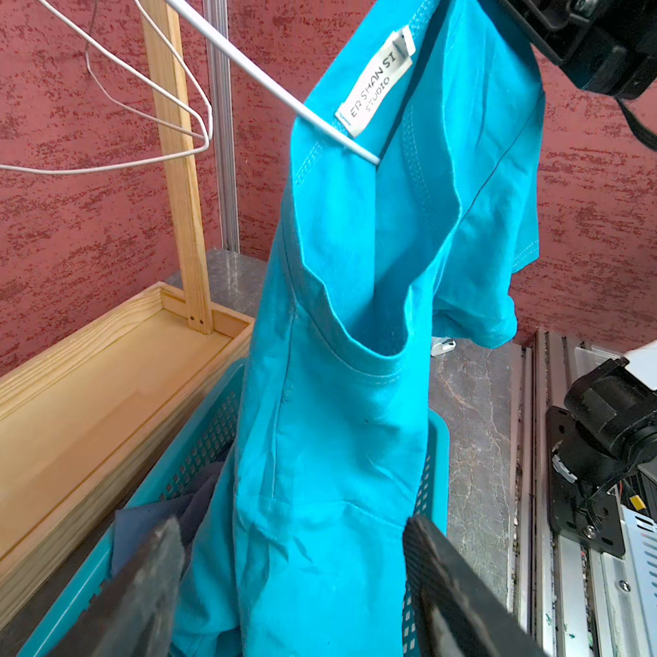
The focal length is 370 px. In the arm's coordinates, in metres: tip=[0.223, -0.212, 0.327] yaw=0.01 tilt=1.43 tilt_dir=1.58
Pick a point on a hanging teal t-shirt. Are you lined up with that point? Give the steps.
Hanging teal t-shirt: pixel (340, 340)
Where the gripper would land if it went straight down: below the image
Offset right in the image ~ 0.025 m
Offset up in the image ~ 0.099 m
Image right, in the arm's axes = (cos(yaw), sin(yaw)) = (cos(0.01), sin(0.01)) = (1.000, 0.010)
Image up, in the arm's axes = (-sin(yaw), cos(yaw)) = (-0.010, 1.000)
Move = offset right * image right + offset up * image up = 0.025 * (1.000, 0.010) + 0.099 * (-0.010, 1.000) = (0.024, 0.099) m
Target = tip + move = (0.223, -0.212) + (0.024, 0.099) = (0.247, -0.113) m
Length of the move = sqrt(0.024**2 + 0.099**2) = 0.102 m
Lined up (within 0.02 m)? 0.102 >= 0.02, so no
